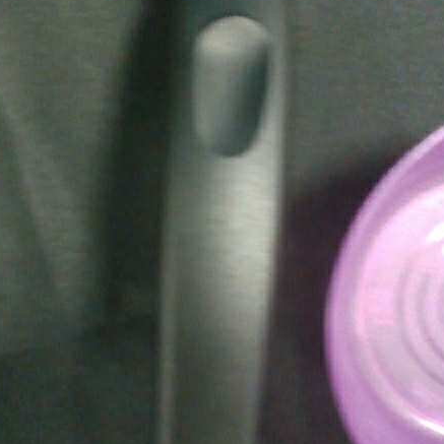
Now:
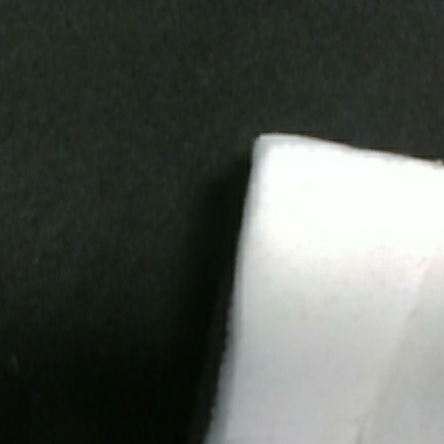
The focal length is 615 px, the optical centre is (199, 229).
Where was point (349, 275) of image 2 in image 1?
out of view
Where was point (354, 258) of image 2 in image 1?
out of view
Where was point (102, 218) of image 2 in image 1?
out of view
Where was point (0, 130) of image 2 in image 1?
out of view
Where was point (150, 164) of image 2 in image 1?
out of view
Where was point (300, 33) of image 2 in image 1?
out of view
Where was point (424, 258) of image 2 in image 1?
out of view
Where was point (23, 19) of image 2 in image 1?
out of view
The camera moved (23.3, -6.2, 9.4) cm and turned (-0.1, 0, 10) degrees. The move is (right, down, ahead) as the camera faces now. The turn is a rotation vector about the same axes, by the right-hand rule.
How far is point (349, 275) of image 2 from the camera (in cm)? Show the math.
In image 1: out of view, so can't triangulate
Depth ≈ 8.0 cm
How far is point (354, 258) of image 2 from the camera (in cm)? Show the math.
In image 1: out of view, so can't triangulate
Depth ≈ 8.0 cm
